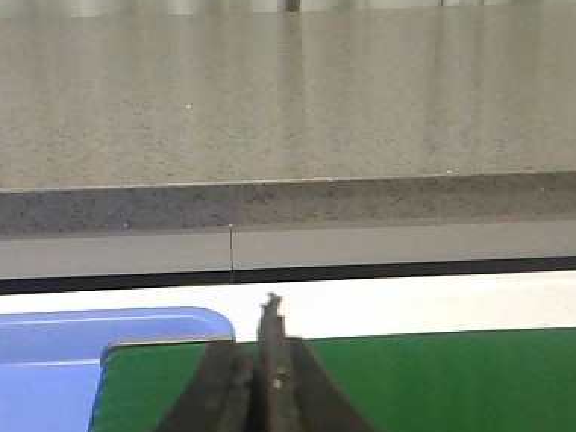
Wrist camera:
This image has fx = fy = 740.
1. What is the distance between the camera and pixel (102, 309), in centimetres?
About 54.0 cm.
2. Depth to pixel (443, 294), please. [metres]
About 0.604 m.
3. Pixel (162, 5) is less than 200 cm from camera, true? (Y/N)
Y.
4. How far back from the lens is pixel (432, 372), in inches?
About 16.7 in.
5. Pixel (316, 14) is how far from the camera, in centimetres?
About 110.9 cm.
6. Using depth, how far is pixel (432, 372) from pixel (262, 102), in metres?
About 0.406 m.
